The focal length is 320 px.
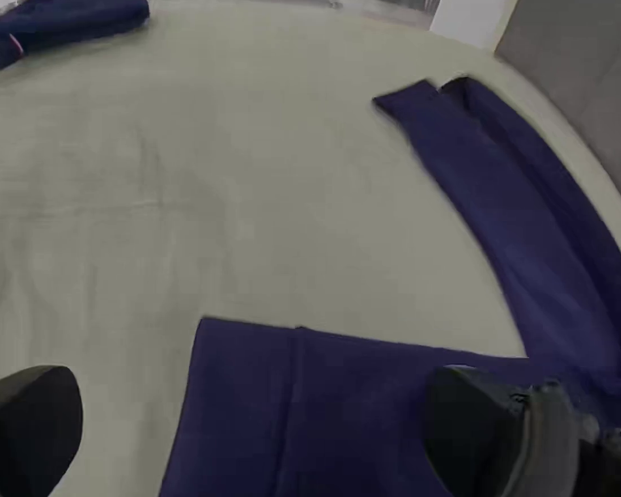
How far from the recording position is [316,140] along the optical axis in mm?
267

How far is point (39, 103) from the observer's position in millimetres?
220

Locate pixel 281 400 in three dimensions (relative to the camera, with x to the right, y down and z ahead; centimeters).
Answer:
(-1.1, 7.3, 14.5)

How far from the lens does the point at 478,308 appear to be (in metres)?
0.213

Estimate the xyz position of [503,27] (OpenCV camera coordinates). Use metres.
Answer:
(0.541, -0.551, 0.623)

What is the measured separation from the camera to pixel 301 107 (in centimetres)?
29.2

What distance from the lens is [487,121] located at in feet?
1.086

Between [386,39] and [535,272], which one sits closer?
[535,272]

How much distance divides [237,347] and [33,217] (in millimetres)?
165

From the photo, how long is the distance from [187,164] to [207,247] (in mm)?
75

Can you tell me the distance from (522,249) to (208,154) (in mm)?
265

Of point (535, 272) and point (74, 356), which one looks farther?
point (535, 272)

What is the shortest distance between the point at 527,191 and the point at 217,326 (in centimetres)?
29.7

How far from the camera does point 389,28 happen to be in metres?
0.556

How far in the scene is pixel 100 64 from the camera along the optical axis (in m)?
0.276

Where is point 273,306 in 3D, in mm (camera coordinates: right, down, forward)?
(-20, 32, 178)

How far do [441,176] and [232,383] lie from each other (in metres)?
0.236

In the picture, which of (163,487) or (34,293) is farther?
(34,293)

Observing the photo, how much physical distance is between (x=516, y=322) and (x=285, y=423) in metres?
0.185

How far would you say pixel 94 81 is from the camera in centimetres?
25.6

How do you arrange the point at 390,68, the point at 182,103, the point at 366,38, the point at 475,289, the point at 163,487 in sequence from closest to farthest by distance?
the point at 163,487 → the point at 475,289 → the point at 182,103 → the point at 390,68 → the point at 366,38

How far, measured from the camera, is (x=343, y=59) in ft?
1.269

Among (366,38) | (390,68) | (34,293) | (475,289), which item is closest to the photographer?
(34,293)
